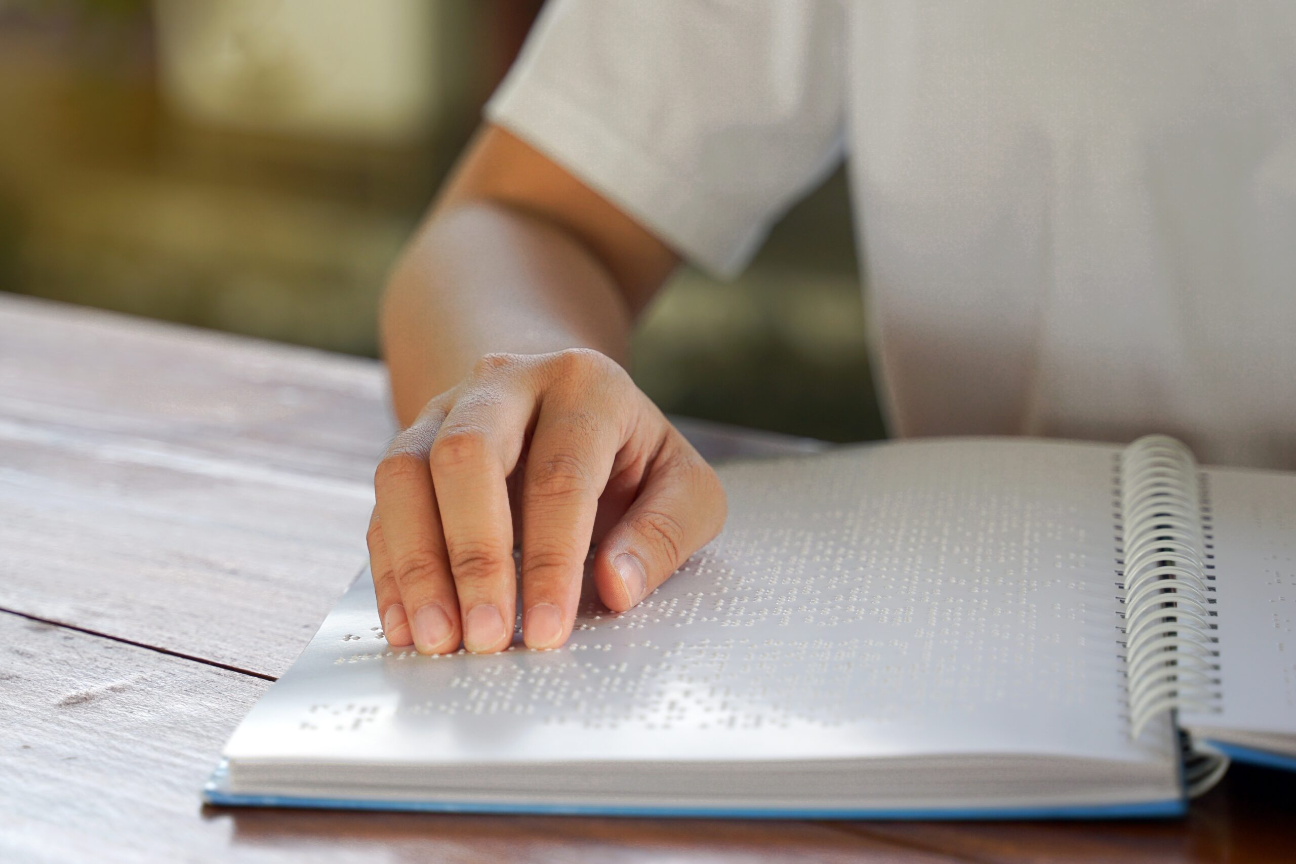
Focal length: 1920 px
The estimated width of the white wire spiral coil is 0.9 in.
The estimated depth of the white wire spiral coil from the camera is 19.8 in.
